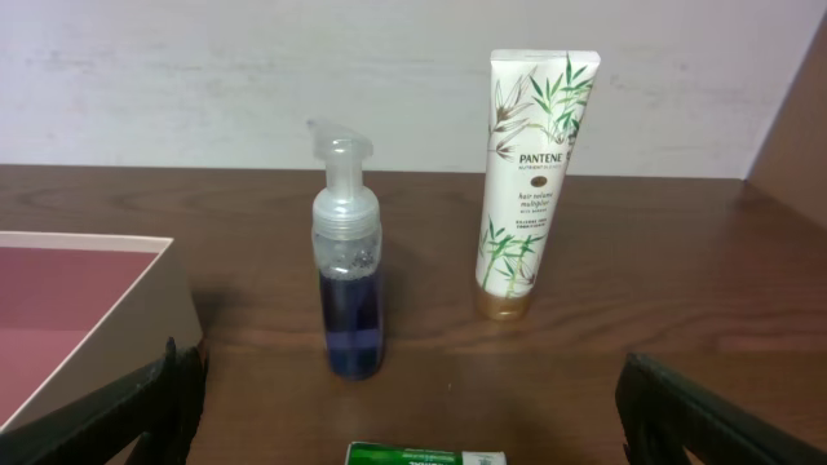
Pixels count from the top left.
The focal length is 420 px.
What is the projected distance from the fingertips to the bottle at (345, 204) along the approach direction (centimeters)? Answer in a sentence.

The approach depth from the fingertips to the bottle at (345, 204) is about 15.8 centimeters.

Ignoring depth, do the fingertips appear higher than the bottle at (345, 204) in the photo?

No.

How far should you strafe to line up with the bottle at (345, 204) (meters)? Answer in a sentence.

Laterally, the bottle at (345, 204) lies away from the gripper tips by 0.038 meters to the left.

